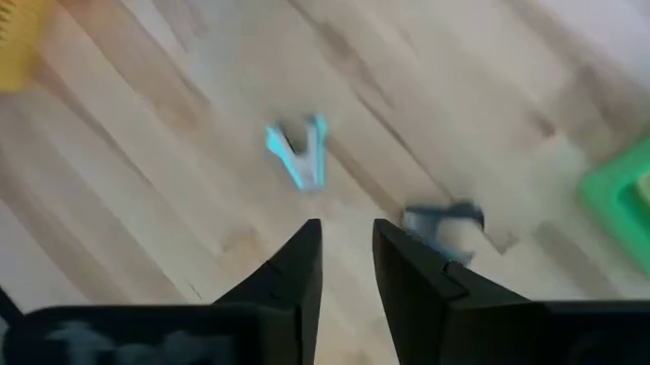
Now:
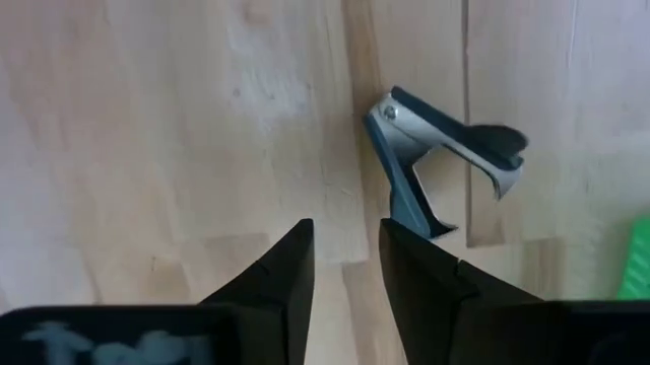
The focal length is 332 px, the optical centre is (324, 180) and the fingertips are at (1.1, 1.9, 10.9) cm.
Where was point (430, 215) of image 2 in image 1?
[460, 253]
